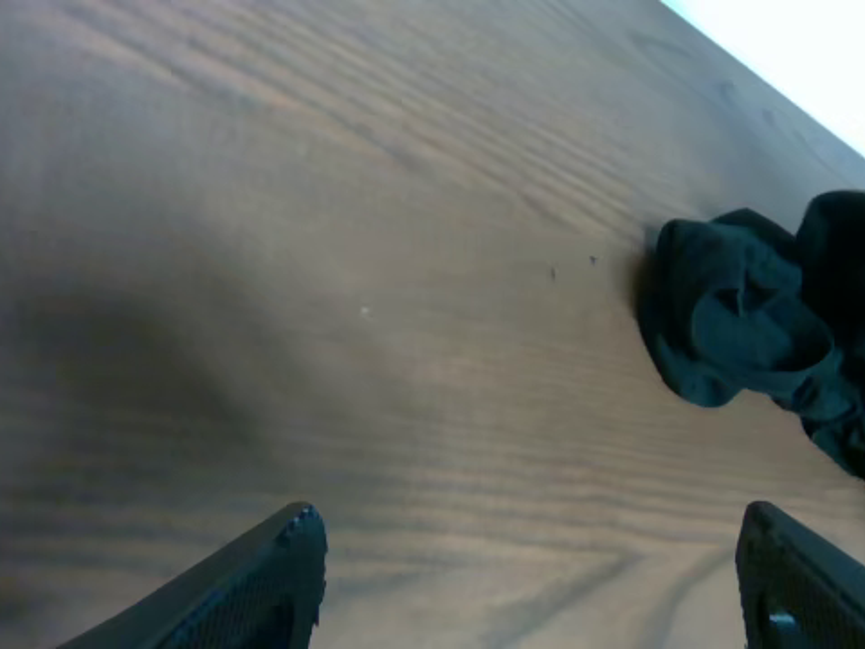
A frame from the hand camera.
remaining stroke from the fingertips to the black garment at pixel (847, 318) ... 11 in
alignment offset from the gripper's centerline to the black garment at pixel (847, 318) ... right: 9 in, then down: 4 in
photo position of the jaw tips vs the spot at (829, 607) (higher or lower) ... higher
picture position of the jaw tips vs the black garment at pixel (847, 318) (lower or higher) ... lower
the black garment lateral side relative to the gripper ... right
